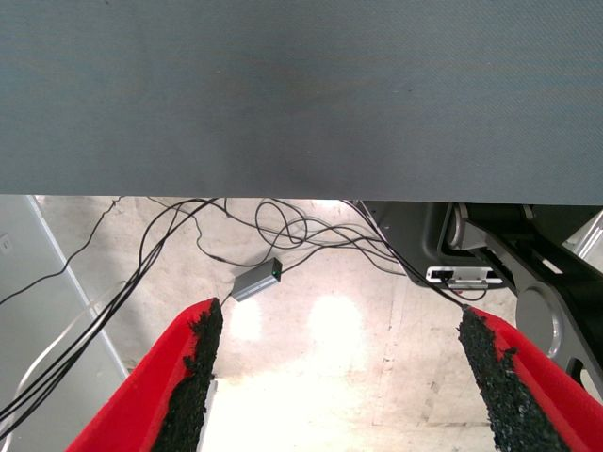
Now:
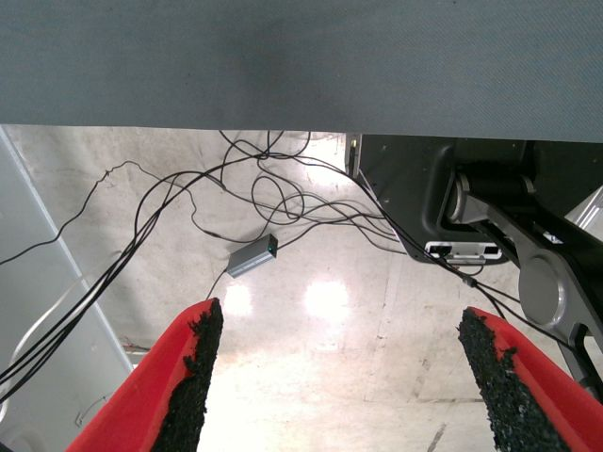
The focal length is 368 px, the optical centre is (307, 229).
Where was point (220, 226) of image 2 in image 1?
[225, 250]
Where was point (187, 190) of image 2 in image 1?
[193, 216]
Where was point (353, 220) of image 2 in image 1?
[356, 244]
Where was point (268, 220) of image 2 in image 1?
[272, 245]
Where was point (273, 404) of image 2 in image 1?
[280, 428]
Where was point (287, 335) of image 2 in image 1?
[293, 358]
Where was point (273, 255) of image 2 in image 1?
[277, 279]
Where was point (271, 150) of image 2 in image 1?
hidden
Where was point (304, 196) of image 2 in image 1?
[307, 220]
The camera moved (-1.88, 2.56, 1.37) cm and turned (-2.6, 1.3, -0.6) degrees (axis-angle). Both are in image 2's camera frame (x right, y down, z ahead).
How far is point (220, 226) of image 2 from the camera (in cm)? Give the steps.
Match in image 1: (225, 250)
Lens distortion: small
Corrected for the turn = (225, 250) rotated by (2.6, -1.3, 0.6) degrees = (216, 232)
Parallax in y = 232 - 226 = 6 px, too small to triangulate
Depth by eye ~ 139.5 cm
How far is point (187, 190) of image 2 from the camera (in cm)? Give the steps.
Match in image 1: (193, 216)
Lens distortion: small
Corrected for the turn = (193, 216) rotated by (2.6, -1.3, 0.6) degrees = (184, 198)
Parallax in y = 198 - 190 = 8 px, too small to triangulate
Depth by eye ~ 128.7 cm
